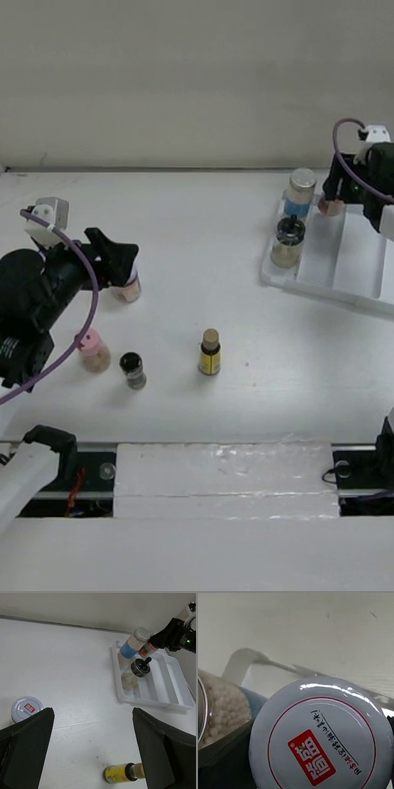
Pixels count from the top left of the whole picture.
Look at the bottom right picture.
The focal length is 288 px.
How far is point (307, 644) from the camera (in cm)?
28.6
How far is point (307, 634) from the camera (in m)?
0.289
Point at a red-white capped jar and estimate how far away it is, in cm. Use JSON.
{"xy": [320, 750], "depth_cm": 11.7}
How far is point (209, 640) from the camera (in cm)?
30.5
